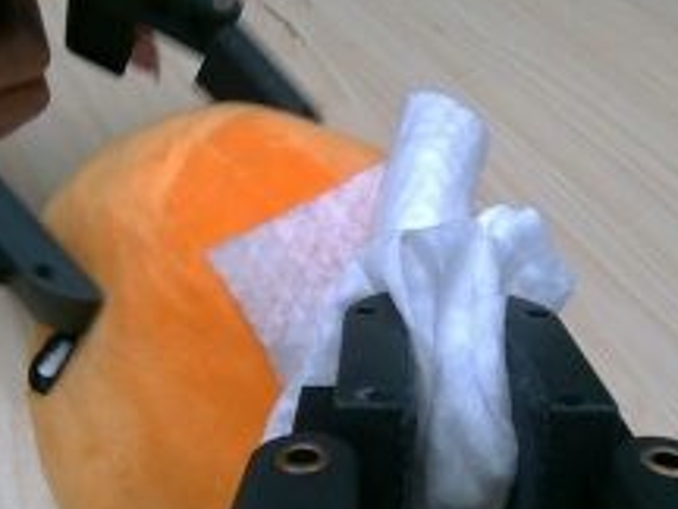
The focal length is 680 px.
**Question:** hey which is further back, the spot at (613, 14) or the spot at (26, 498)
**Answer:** The spot at (613, 14).

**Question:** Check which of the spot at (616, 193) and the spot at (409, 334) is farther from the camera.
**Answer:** The spot at (616, 193).

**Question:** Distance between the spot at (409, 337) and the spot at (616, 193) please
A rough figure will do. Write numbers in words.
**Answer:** Twenty-six centimetres.

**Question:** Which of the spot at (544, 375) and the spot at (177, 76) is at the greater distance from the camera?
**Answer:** The spot at (177, 76).

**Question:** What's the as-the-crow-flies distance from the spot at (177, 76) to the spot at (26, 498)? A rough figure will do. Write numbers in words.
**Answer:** Twenty-two centimetres.

